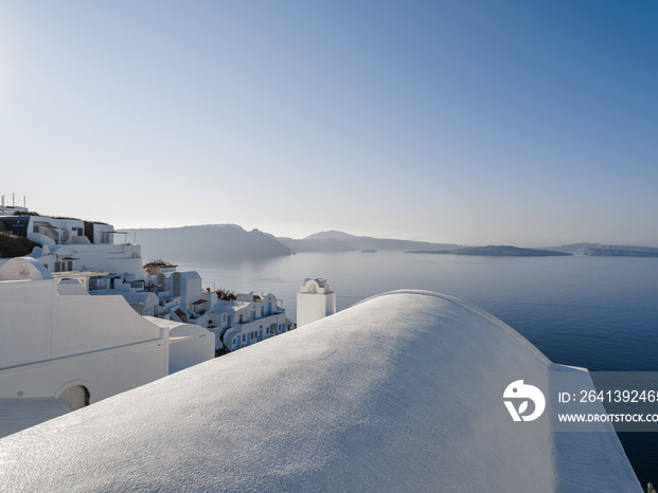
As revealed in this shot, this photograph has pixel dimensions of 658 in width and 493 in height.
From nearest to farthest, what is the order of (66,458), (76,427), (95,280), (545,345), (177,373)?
(66,458), (76,427), (177,373), (95,280), (545,345)

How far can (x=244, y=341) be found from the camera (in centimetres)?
2495

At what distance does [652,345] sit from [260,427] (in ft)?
139

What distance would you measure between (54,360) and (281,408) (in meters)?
5.10

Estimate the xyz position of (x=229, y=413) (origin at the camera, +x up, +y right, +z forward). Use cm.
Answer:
(-100, -59, 224)

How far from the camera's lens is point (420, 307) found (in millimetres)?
6063

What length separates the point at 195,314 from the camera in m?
23.7

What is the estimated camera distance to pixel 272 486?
5.70 feet

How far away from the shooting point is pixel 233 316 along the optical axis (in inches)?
981

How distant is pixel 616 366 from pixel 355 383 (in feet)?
110

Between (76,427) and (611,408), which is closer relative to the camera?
(76,427)

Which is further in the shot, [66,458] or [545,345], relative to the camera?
[545,345]

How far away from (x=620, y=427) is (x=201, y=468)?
96.0 feet

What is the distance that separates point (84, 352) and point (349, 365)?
5139mm

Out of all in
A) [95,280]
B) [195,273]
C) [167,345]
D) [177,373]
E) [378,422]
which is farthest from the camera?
[195,273]

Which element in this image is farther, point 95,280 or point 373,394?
point 95,280

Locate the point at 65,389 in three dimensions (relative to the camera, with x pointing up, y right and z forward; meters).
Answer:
(-2.26, -4.14, 5.81)

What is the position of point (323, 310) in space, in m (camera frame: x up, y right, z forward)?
(-1.44, -0.13, 8.48)

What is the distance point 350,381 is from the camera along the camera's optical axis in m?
2.90

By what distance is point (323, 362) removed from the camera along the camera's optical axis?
3.16 meters

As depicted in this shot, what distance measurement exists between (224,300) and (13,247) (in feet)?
44.7

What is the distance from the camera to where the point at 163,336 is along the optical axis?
292 inches

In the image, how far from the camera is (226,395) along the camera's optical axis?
2459 mm
